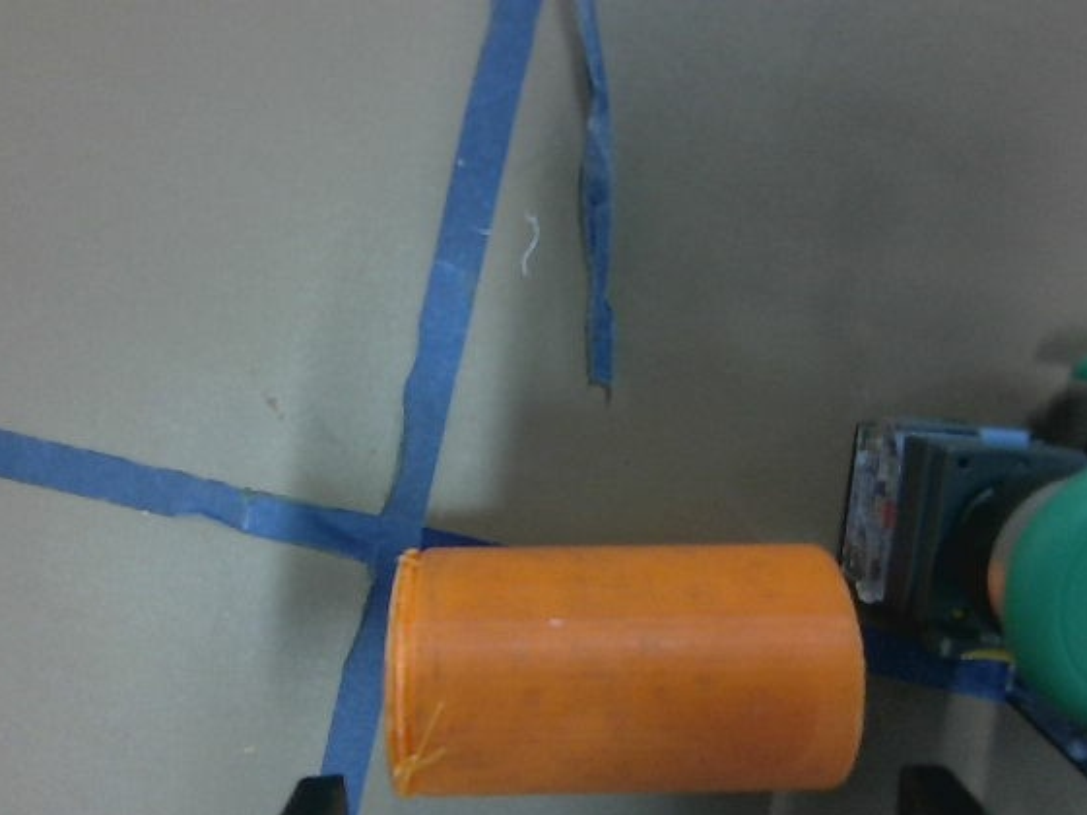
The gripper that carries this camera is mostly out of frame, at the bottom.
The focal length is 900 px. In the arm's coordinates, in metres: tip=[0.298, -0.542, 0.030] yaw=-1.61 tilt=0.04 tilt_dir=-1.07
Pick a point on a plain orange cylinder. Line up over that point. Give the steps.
Plain orange cylinder: at (627, 672)
Spot straight below the gripper: (614, 791)
Gap right in the image ≈ 0.002 m
Gap up in the image ≈ 0.024 m
Image right, in the arm's axes = (cos(yaw), sin(yaw)) = (cos(-1.61), sin(-1.61)) = (-0.039, -0.999)
Image up, in the arm's axes = (-sin(yaw), cos(yaw)) = (0.999, -0.039)
Move = gap right × image right + gap up × image up = 0.002 × (-0.039, -0.999) + 0.024 × (0.999, -0.039) = (0.024, -0.003) m
Goal = tip + move = (0.298, -0.542) + (0.024, -0.003) = (0.322, -0.545) m
Length of the move = √(0.024² + (-0.003)²) = 0.024 m
Already lined up (within 0.02 m)? 0.024 ≥ 0.02, so no
